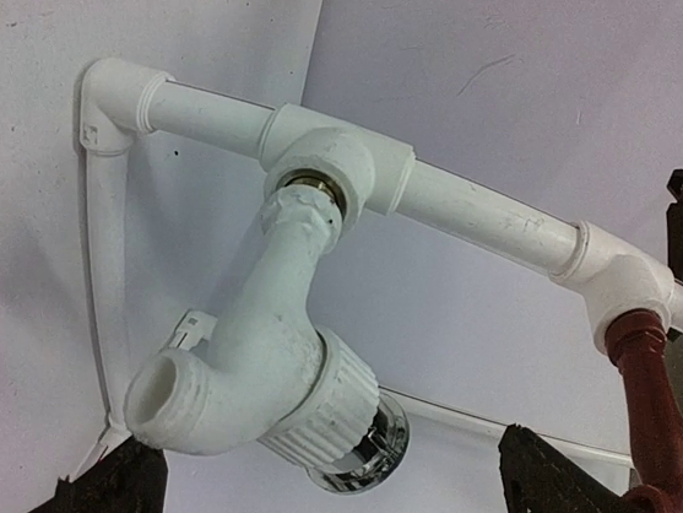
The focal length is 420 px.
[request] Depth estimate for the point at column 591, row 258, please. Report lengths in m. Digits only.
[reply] 0.173
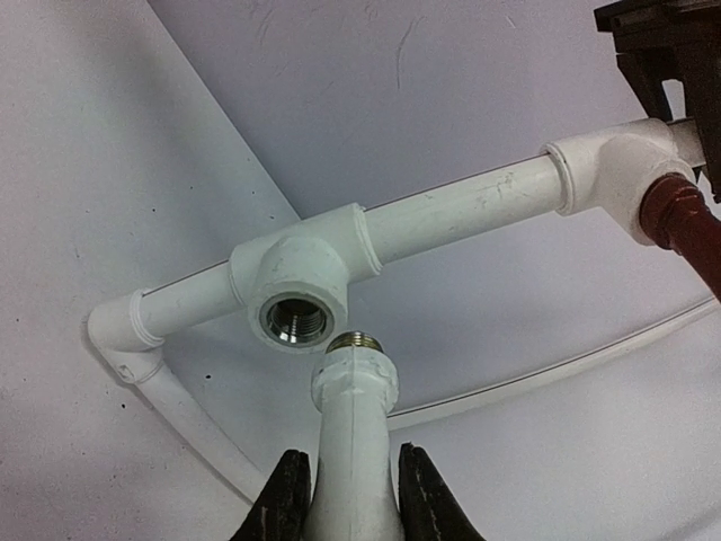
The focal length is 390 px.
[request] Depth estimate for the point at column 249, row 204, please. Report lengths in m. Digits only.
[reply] 0.521
